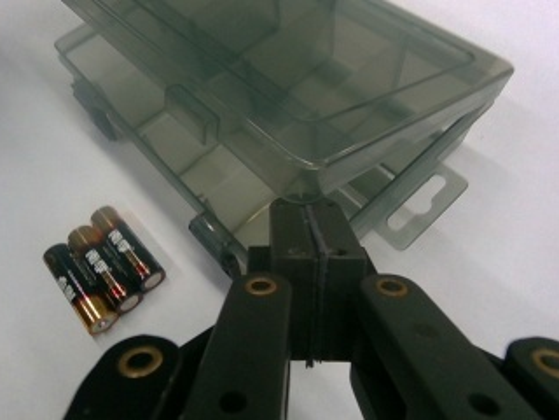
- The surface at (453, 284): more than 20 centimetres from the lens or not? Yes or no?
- No.
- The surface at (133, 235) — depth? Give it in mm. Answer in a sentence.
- The surface at (133, 235) has a depth from the camera of 185 millimetres.
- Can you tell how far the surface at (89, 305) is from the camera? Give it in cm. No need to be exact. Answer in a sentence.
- The camera sees the surface at (89, 305) at a depth of 17 centimetres.
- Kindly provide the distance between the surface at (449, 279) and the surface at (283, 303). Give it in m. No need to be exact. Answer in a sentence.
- The Euclidean distance from the surface at (449, 279) to the surface at (283, 303) measures 0.13 metres.
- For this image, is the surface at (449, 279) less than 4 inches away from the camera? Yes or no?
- No.
